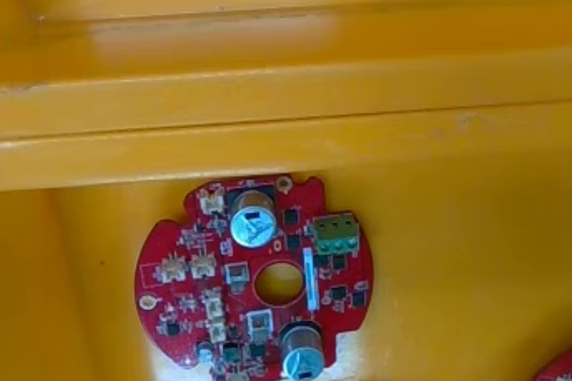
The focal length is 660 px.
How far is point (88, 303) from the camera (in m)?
0.263
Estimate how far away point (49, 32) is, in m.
0.224
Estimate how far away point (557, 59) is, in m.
0.177
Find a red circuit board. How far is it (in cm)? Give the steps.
Position in the image: (178, 280)
Edge pixels: (138, 304), (370, 253)
Span in the image = sqrt((370 - 138)^2 + (304 - 253)^2) = 238 px
True span: about 9.1 cm
Depth = focal length * true span / span in the image = 660 * 9.1 / 238 = 25.2 cm
